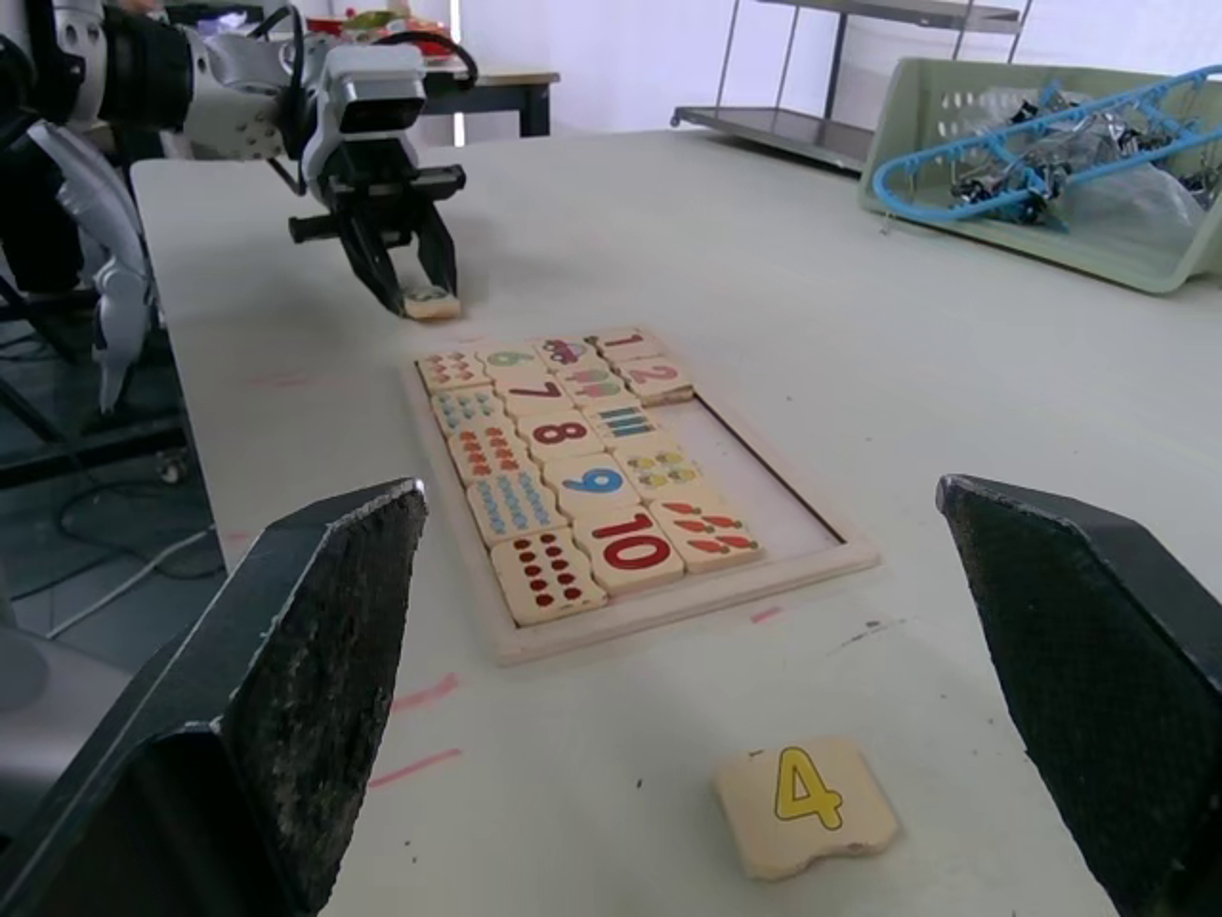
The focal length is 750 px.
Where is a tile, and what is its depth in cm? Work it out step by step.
Position in the image: (545, 577)
Edges: (503, 588), (589, 564)
Size in the image = sqrt((589 - 503)^2 + (588 - 564)^2) = 89 px
Real size: about 2.7 cm
Distance = focal length * real size / size in the image = 750 * 2.7 / 89 = 22.8 cm
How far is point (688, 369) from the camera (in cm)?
35.4
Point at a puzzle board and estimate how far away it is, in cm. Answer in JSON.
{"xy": [608, 497], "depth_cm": 26.1}
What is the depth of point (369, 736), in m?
0.08
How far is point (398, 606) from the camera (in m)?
0.09
